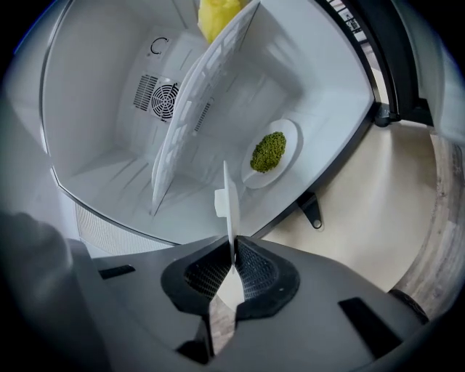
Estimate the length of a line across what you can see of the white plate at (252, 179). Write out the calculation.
Actual size ≈ 15.0 cm
Opposite edges: (246, 186), (292, 122)
Size in pixels = sqrt((292 - 246)^2 + (186 - 122)^2) = 79 px
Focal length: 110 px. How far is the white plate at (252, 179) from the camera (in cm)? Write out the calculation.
Distance = focal length * actual size / size in pixels = 110 * 15.0 / 79 = 20.9 cm
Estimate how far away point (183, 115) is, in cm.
11.3
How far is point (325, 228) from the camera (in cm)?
12.5
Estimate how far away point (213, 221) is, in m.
0.263
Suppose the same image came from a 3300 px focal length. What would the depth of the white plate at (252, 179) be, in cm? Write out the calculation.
Distance = focal length * actual size / size in pixels = 3300 * 15.0 / 79 = 626.6 cm
